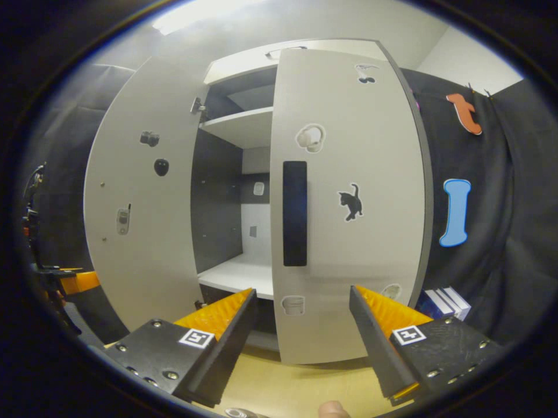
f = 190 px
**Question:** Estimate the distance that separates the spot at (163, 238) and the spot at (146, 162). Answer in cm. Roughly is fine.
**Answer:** 18

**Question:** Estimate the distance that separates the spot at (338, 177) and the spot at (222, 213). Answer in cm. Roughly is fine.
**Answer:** 42

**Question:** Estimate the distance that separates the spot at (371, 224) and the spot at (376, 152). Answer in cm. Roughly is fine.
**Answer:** 12

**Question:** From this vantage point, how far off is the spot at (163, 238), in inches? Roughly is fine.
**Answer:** 13

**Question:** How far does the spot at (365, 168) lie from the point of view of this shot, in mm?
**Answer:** 239

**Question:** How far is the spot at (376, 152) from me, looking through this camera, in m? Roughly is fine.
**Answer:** 0.23

